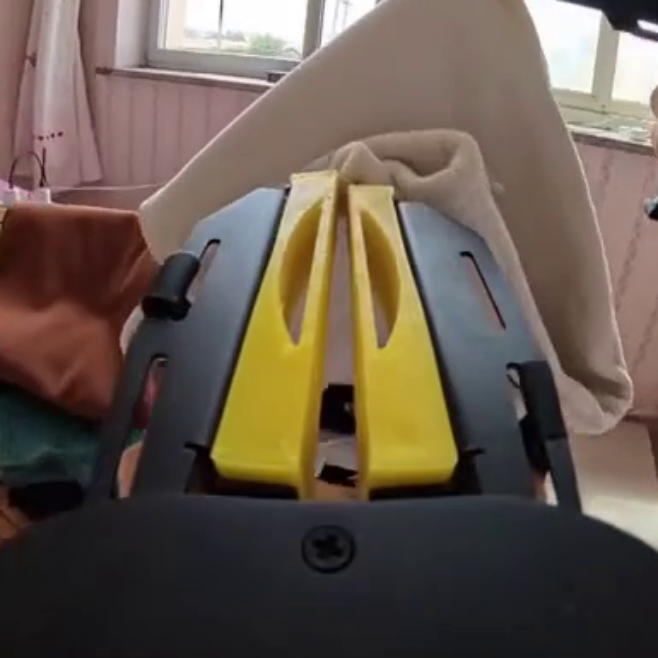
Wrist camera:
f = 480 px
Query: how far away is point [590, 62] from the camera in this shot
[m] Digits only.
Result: 1.29
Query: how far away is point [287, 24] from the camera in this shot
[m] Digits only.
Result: 1.59
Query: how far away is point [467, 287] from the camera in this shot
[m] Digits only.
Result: 0.09
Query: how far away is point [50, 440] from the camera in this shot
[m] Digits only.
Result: 0.48
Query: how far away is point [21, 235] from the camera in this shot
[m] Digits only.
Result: 0.59
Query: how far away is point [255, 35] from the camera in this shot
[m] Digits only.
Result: 1.66
